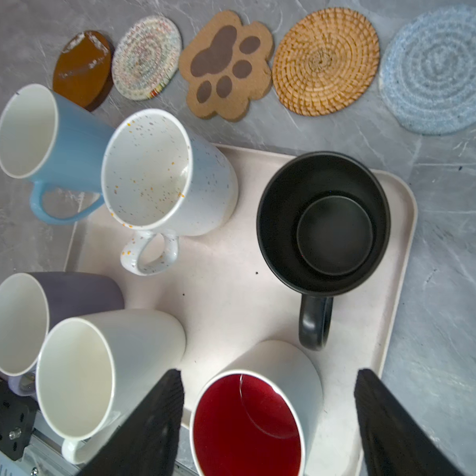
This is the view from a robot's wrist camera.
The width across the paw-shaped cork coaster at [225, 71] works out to 11.8 cm.
